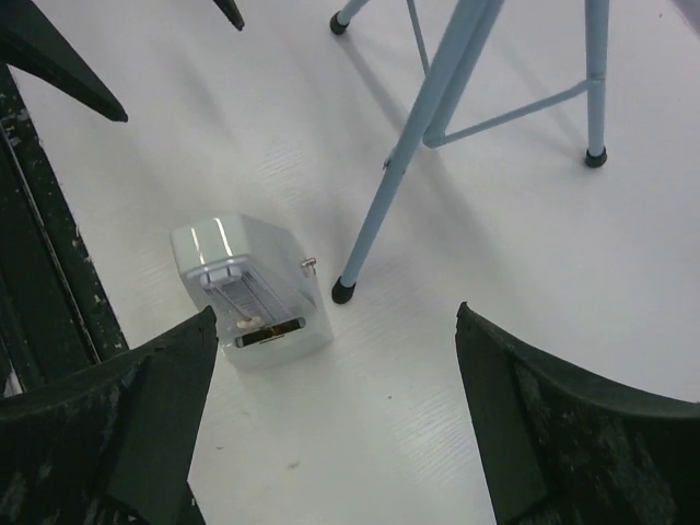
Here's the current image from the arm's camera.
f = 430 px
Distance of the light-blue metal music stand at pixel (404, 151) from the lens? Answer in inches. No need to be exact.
Approx. 11 in.
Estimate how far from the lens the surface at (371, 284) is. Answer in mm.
Approx. 411 mm.
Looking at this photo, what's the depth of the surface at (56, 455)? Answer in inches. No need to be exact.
Approx. 3 in.
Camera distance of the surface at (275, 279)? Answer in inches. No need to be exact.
Approx. 10 in.
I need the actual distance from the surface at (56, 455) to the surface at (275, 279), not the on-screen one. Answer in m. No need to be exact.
Approx. 0.18 m.
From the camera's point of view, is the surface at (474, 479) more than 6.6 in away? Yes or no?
Yes.
